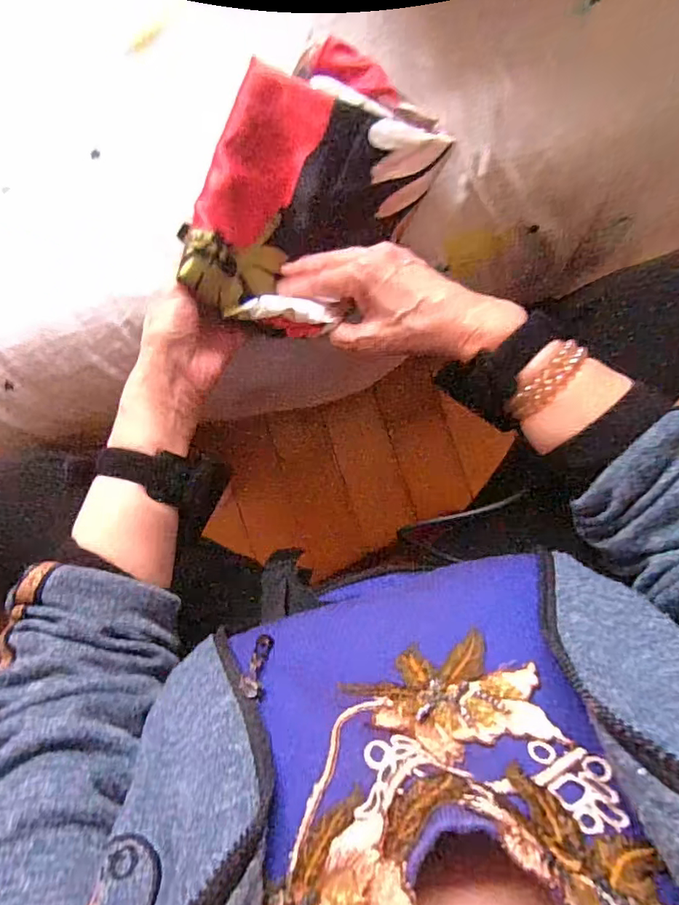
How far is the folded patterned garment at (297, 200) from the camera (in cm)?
40.5
